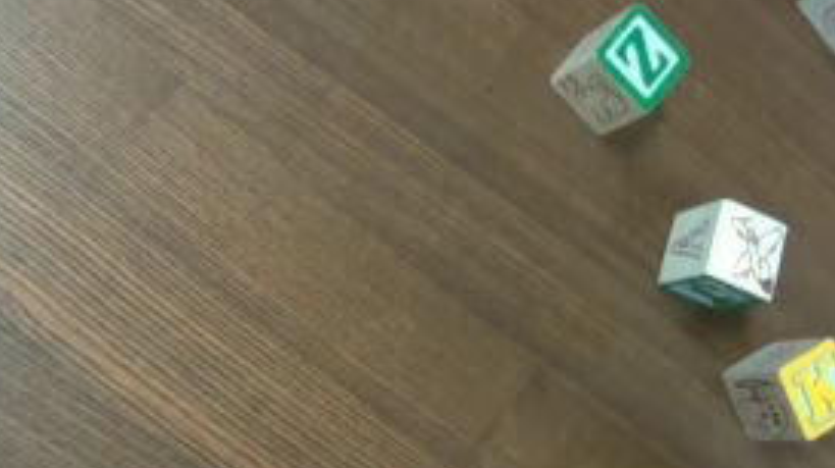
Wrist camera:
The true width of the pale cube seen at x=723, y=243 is 1.5 inches.
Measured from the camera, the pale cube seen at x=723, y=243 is 14.1 inches away.
